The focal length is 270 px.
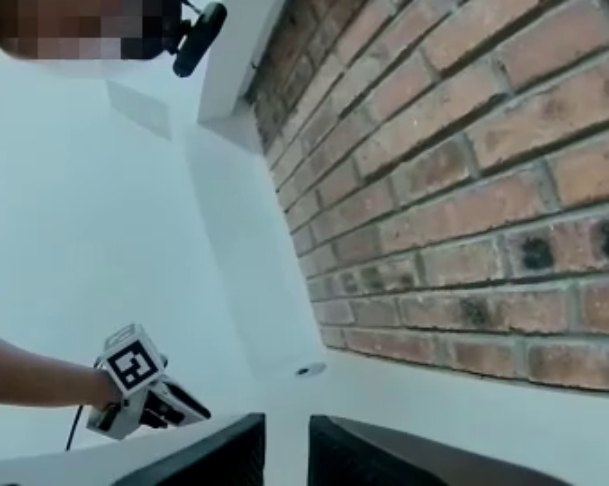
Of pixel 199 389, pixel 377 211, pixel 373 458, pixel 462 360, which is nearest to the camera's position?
pixel 373 458

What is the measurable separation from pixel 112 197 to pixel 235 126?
383 millimetres

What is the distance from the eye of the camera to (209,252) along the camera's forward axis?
2.202 ft

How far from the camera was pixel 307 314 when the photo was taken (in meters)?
0.66

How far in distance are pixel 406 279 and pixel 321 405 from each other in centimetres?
22.9

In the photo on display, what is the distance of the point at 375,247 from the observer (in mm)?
429

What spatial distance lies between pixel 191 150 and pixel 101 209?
29.3 cm

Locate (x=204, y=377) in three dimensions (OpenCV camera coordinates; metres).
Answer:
(-0.250, 0.330, 0.597)

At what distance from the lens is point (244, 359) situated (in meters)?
0.61

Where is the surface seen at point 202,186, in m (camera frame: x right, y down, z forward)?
(-0.251, -0.146, 0.657)

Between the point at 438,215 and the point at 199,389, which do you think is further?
the point at 199,389

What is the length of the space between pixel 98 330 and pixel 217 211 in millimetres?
436

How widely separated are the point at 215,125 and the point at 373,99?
486mm

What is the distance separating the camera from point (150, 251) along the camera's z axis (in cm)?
64.4

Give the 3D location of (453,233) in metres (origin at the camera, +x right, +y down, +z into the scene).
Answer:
(0.177, -0.016, 0.306)

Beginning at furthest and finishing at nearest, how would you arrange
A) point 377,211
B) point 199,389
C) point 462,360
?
point 199,389, point 377,211, point 462,360

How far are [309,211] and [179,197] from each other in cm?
36.7

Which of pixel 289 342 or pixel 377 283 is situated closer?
pixel 377 283

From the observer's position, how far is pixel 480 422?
213mm

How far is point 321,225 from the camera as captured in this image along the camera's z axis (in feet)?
1.81

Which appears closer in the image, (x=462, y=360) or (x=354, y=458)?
(x=354, y=458)

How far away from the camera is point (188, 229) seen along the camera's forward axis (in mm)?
681

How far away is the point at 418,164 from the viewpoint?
331mm
